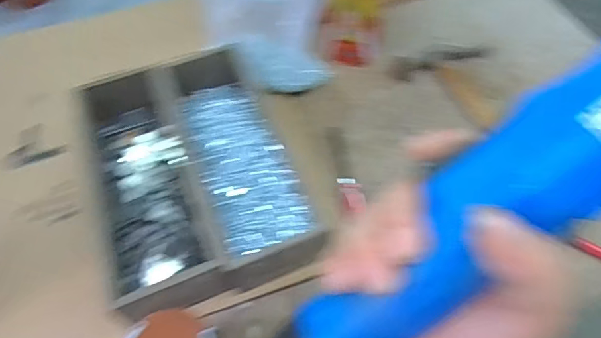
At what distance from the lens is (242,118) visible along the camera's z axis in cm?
52.4

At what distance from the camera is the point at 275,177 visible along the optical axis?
18.37 inches

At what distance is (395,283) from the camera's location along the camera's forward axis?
16.7 cm

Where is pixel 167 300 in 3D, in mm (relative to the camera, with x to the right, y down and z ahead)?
(-117, 116, 395)

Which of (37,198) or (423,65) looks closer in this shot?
(37,198)

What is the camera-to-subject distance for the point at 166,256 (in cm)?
43.4

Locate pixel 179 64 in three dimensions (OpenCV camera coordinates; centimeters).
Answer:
(-14.2, -12.2, 52.4)

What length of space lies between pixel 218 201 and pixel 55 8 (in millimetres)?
535

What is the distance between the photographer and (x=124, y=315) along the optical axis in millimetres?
379

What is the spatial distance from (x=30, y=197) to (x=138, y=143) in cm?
13.5

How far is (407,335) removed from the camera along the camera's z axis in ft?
0.59

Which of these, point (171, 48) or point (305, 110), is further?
point (171, 48)

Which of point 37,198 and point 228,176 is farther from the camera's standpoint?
point 37,198

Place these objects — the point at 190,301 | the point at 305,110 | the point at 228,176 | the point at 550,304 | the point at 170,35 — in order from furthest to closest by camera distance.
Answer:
1. the point at 170,35
2. the point at 305,110
3. the point at 228,176
4. the point at 190,301
5. the point at 550,304

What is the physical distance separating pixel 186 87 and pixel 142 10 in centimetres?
29.6

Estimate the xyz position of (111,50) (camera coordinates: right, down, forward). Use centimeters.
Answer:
(-31.0, -19.4, 73.2)

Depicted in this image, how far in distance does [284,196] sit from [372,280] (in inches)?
11.45

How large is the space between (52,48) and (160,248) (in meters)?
0.41

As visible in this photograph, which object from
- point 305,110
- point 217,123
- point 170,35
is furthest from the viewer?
point 170,35

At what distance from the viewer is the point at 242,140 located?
0.49m

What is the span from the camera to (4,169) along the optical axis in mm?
527

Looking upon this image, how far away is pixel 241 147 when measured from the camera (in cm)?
48.5

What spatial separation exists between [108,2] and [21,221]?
1.601 ft
